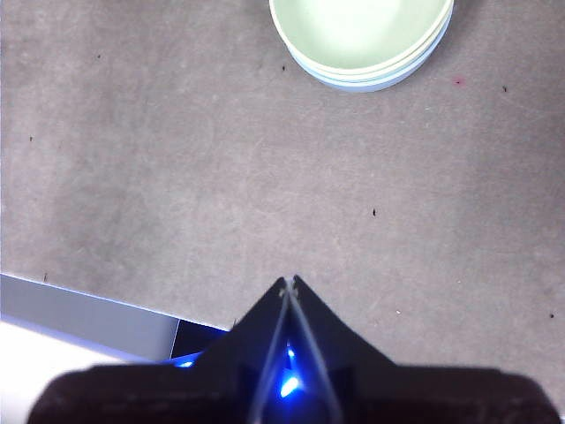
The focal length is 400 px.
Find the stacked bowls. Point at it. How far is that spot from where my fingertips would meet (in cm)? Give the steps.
Where the fingertips would meet: pixel (289, 287), depth ≈ 13.4 cm
Stacked bowls: pixel (362, 40), depth ≈ 36.5 cm
Ahead = object depth - fingertip depth = 36.5 - 13.4 = 23.1 cm
Right of the fingertips ≈ 6.7 cm
Down from the fingertips ≈ -18.2 cm
Total distance = √(ahead² + right² + down²) = √(23.1² + 6.7² + (-18.2)²) = 30.2 cm
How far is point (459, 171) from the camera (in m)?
0.337
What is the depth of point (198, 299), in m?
0.382
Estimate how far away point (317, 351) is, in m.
0.085
